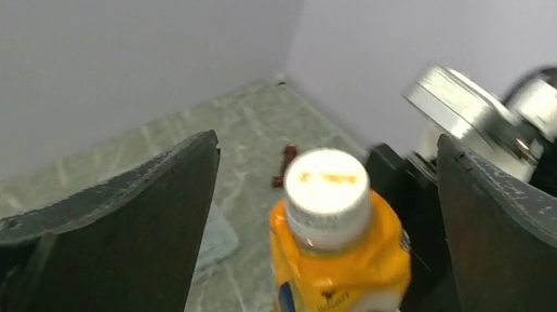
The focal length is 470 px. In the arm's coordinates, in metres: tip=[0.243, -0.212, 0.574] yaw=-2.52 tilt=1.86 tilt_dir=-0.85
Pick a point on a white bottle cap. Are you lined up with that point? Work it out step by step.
White bottle cap: at (326, 178)
Going straight down, the gripper lands at: (309, 187)
Error right in the picture: about 0.005 m
Error up in the picture: about 0.004 m
Picture right, in the arm's axes = (cos(yaw), sin(yaw)) = (cos(-2.52), sin(-2.52)) = (-0.813, -0.582)
Picture up, in the arm's axes = (-sin(yaw), cos(yaw)) = (0.582, -0.813)
Move = error right * picture right + error up * picture up = 0.005 * (-0.813, -0.582) + 0.004 * (0.582, -0.813) = (-0.002, -0.006) m
Target = tip + move = (0.243, -0.212) + (-0.002, -0.006) = (0.241, -0.218) m
Distance to move = sqrt((-0.002)^2 + (-0.006)^2) = 0.006 m
Lined up (within 0.02 m)? 0.006 < 0.02, so yes
